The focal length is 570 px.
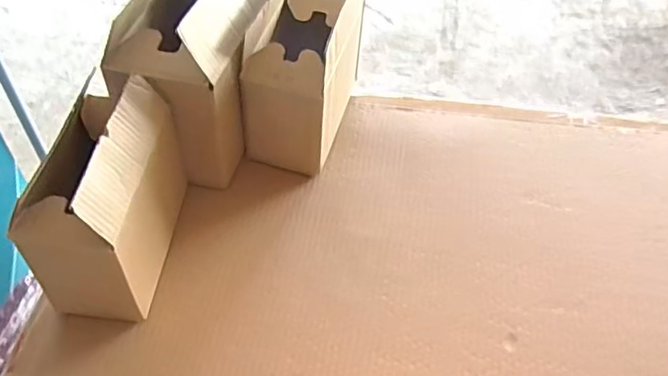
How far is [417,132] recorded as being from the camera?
79.6 centimetres

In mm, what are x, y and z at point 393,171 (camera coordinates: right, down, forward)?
(74, -20, 747)

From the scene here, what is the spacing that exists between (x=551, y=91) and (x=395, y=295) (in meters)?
1.652

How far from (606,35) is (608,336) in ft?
6.605

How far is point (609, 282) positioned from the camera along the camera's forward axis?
0.643 m

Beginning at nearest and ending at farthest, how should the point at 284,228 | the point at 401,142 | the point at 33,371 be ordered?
1. the point at 33,371
2. the point at 284,228
3. the point at 401,142

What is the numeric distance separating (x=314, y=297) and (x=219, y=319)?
4.17 inches

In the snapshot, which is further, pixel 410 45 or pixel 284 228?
pixel 410 45

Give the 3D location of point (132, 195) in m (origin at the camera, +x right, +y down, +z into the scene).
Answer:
(-0.188, 0.007, 0.520)

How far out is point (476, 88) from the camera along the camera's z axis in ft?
7.000

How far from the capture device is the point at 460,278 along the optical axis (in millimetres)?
645

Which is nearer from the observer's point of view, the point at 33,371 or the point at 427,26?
the point at 33,371

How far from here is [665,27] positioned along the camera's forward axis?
2356 millimetres

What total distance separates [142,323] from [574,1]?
94.50 inches

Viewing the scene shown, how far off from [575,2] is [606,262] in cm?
209.7

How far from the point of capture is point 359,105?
0.834 meters

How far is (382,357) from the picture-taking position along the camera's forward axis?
0.579 m

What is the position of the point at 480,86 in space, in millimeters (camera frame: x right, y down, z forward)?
(511, -353, 2135)

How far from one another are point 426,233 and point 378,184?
0.292 feet

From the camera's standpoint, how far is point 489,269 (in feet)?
2.153

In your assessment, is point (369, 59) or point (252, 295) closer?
point (252, 295)

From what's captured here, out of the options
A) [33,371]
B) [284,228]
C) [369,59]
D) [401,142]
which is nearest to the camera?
[33,371]

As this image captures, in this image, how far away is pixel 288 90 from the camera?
0.666m
